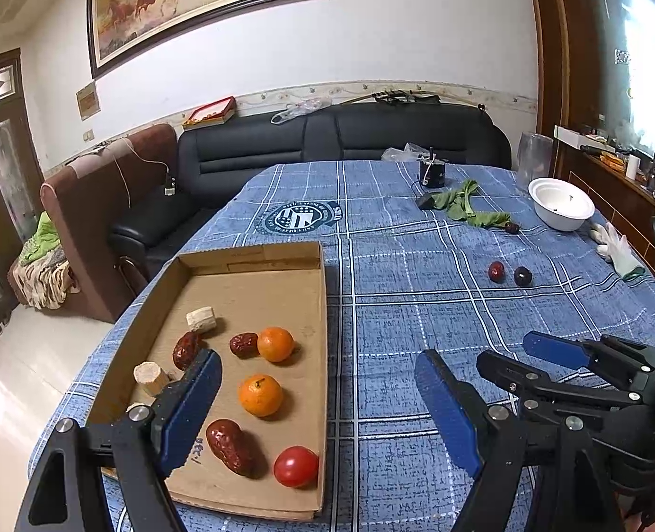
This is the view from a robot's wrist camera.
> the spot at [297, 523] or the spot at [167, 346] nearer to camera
The spot at [297, 523]
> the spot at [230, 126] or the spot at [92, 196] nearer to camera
The spot at [92, 196]
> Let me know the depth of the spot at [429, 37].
Roughly 114.3 centimeters
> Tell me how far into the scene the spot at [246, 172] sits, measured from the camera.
Roughly 143.1 centimeters
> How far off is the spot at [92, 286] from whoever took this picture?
Roughly 116.8 centimeters
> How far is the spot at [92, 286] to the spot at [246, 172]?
Roughly 104.8 centimeters
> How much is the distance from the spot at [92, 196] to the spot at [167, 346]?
Roughly 133.6 centimeters
